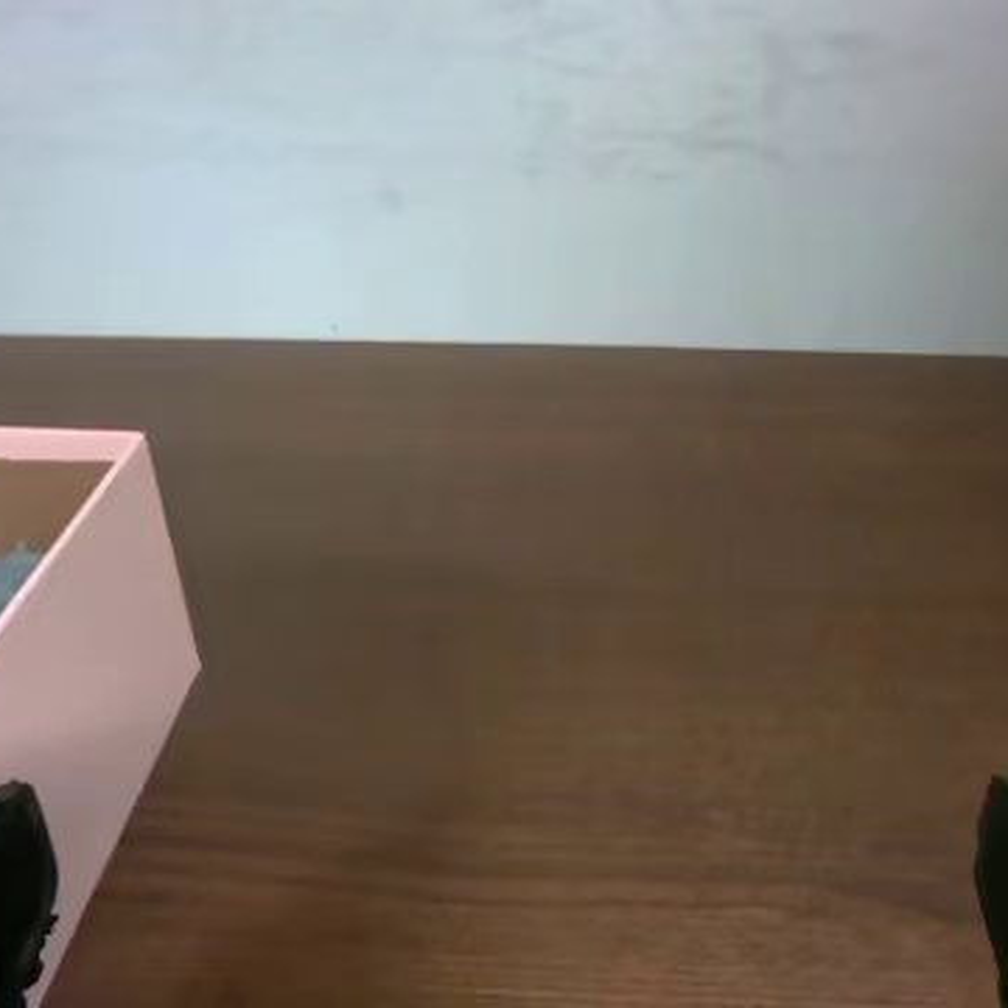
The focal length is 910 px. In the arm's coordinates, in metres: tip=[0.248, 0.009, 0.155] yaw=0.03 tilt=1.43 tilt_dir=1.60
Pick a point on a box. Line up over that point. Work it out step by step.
Box: at (60, 701)
Where the gripper would land: below the image
Offset right in the image: about -0.119 m
Offset up in the image: about 0.118 m
Image right, in the arm's axes = (cos(yaw), sin(yaw)) = (cos(0.03), sin(0.03)) = (1.000, 0.030)
Image up, in the arm's axes = (-sin(yaw), cos(yaw)) = (-0.030, 1.000)
Move = offset right * image right + offset up * image up = -0.119 * (1.000, 0.030) + 0.118 * (-0.030, 1.000) = (-0.123, 0.114) m
New position = tip + move = (0.248, 0.009) + (-0.123, 0.114) = (0.125, 0.123) m
Length of the move = sqrt((-0.123)^2 + 0.114^2) = 0.168 m
Lined up to begin with (within 0.02 m)? 0.168 >= 0.02, so no
